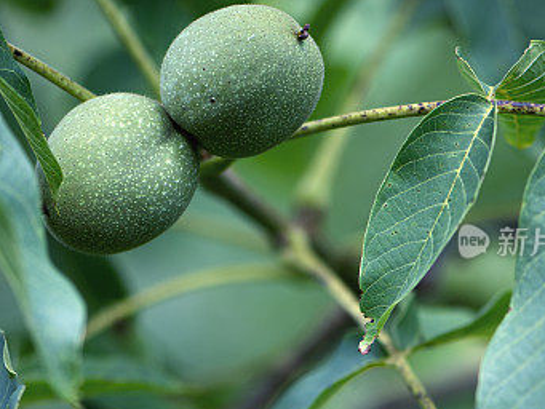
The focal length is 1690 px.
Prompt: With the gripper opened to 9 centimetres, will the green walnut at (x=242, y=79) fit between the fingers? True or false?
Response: True.

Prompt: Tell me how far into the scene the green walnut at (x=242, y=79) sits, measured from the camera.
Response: The z-distance from the camera to the green walnut at (x=242, y=79) is 47.7 centimetres.

